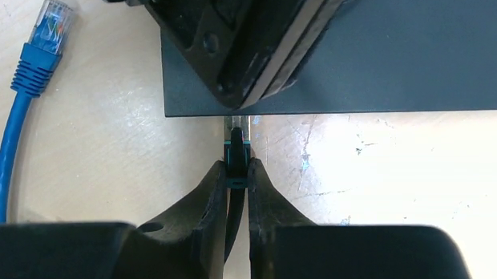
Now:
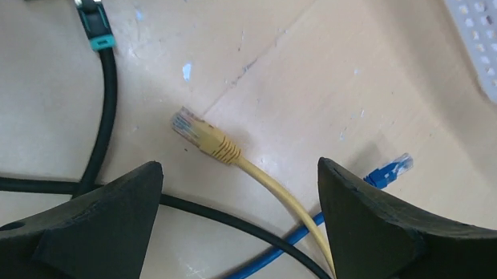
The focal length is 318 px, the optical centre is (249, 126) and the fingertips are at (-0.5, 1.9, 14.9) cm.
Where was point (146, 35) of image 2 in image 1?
[306, 188]
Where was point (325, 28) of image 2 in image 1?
out of view
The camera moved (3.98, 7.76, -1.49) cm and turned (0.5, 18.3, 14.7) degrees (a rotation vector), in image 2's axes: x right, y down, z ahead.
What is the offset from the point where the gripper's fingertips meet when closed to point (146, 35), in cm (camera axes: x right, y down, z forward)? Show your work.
In image 1: (306, 188)
Lens distortion: small
With the camera's turn undone = (306, 188) rotated by (-0.5, -18.3, -14.7) degrees = (219, 187)
Shift in y = 187 - 35 = 152 px
Pixels from centre = 187 - 126 = 61 px
Depth = (focal length · move down - pixels from centre · move ahead) / shift = (318 · 7.76 - 61 · (-1.49)) / 152 = (2467.68 - (-90.89)) / 152 = 2558.57 / 152 = 16.8 cm
Right of the camera = (x - centre x) · depth / focal length = (146 - 249) · 16.8 / 318 = -5.4 cm
Down from the camera = (y - centre y) · depth / focal length = (35 - 126) · 16.8 / 318 = -4.8 cm
Offset = (right, down, depth) - fingertips = (-5.4, -4.8, 16.8) - (-0.5, 1.9, 14.9) = (-4.9, -6.7, 1.9) cm
Between the fingers? no
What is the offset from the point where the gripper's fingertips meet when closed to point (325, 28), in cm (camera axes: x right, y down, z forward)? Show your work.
In image 1: out of view, so can't triangulate
Depth ≈ 20.5 cm
Right of the camera = (x - centre x) · depth / focal length = (325 - 249) · 20.5 / 318 = 4.9 cm
Down from the camera = (y - centre y) · depth / focal length = (28 - 126) · 20.5 / 318 = -6.3 cm
Offset = (right, down, depth) - fingertips = (4.9, -6.3, 20.5) - (-0.5, 1.9, 14.9) = (5.4, -8.2, 5.6) cm
Between the fingers? no
